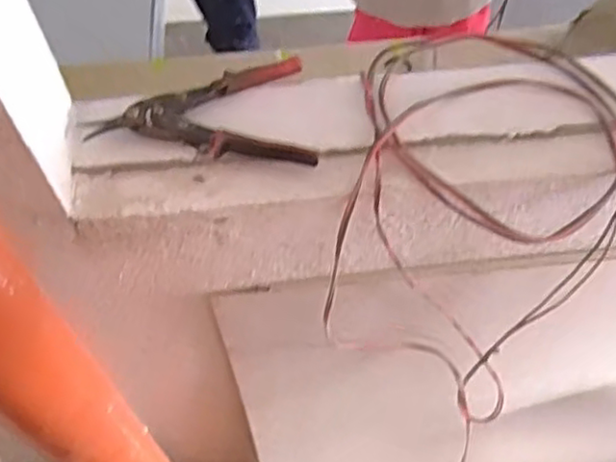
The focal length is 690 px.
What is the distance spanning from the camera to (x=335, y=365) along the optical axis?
98.6 centimetres

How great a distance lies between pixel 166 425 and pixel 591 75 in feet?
2.881

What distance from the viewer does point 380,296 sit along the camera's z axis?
86.4 centimetres

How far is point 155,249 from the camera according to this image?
0.728 m

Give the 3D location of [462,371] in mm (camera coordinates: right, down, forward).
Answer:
(210, 191, 926)

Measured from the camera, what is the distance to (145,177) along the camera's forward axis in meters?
0.695

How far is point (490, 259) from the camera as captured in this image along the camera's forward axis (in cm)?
80.7

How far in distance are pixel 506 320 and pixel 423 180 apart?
0.977 feet

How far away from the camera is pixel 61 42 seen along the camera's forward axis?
7.295ft

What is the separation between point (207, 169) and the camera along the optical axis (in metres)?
0.700

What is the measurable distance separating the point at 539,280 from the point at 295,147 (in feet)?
1.201

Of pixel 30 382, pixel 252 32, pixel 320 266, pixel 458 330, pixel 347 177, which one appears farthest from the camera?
pixel 252 32

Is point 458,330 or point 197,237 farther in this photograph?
point 458,330

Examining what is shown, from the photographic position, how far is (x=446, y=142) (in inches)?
27.61

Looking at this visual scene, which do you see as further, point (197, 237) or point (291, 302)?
point (291, 302)

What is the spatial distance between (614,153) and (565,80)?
0.337 feet

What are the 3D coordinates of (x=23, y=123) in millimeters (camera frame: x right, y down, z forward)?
(-233, -88, 571)

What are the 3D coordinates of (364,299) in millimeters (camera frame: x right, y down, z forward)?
(72, 88, 873)

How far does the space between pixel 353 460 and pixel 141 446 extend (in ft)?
1.800

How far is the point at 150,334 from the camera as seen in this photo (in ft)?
2.930

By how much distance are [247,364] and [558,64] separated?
21.84 inches

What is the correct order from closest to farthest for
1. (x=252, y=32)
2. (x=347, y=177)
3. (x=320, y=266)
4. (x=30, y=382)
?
(x=30, y=382), (x=347, y=177), (x=320, y=266), (x=252, y=32)

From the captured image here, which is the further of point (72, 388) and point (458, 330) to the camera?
point (458, 330)
